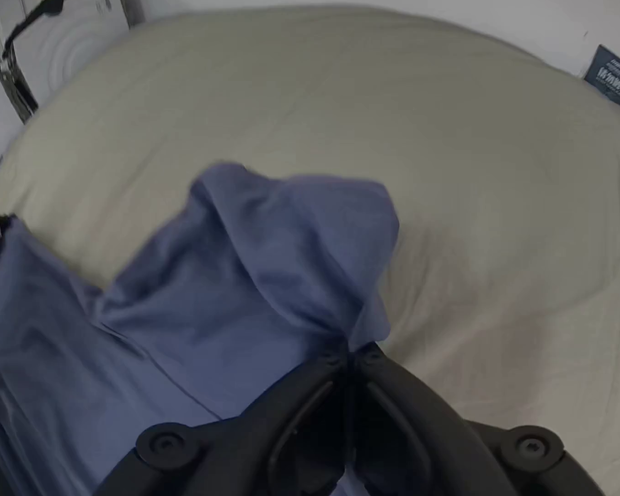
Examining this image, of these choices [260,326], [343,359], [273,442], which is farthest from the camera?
[260,326]

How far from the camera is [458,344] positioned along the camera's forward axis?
112 millimetres

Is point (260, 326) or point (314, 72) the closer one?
point (260, 326)

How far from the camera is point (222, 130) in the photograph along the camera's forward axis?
205 millimetres

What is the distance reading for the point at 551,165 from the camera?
155 mm

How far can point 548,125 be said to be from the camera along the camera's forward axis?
18.2cm

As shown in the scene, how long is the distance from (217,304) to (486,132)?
0.816 feet

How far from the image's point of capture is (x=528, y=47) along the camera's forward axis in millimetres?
348

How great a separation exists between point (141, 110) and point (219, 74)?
107 mm

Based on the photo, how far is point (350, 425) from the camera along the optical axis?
8.5cm

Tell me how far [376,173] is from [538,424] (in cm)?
18.9

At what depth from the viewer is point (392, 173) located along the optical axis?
6.47 inches

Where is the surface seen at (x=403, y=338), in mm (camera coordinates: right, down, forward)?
(45, 46, 118)

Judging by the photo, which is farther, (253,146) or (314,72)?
(314,72)

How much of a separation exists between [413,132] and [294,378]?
0.191m

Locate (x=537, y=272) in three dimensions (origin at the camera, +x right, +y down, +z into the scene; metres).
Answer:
(0.140, 0.019, 0.119)

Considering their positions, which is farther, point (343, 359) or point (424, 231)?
point (424, 231)

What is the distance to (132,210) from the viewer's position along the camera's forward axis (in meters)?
0.176

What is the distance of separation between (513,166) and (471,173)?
0.047m

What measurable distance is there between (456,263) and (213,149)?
7.72 inches

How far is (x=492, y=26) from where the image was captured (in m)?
0.366

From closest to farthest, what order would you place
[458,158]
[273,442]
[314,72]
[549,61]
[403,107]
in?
[273,442] < [458,158] < [403,107] < [314,72] < [549,61]

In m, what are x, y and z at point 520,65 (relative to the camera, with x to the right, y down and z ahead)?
(0.359, -0.324, 0.271)
